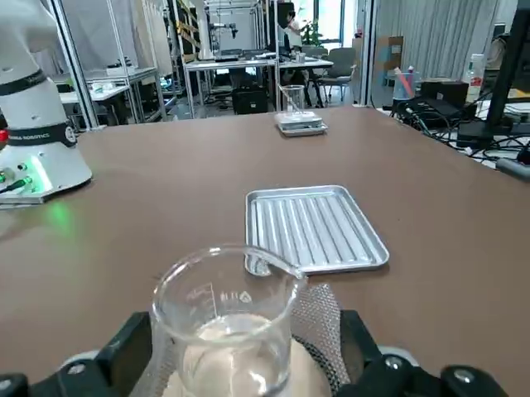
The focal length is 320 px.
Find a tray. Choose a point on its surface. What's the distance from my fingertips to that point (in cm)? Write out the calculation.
Where the fingertips would meet: at (248, 312), depth ≈ 15.6 cm
Tray: at (315, 227), depth ≈ 52.1 cm
Ahead = object depth - fingertip depth = 52.1 - 15.6 = 36.5 cm
Right of the fingertips ≈ 8.9 cm
Down from the fingertips ≈ -1.0 cm
Distance = √(ahead² + right² + down²) = √(36.5² + 8.9² + (-1.0)²) = 37.6 cm
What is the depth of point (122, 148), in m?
1.022
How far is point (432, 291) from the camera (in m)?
0.391
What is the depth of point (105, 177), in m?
0.796
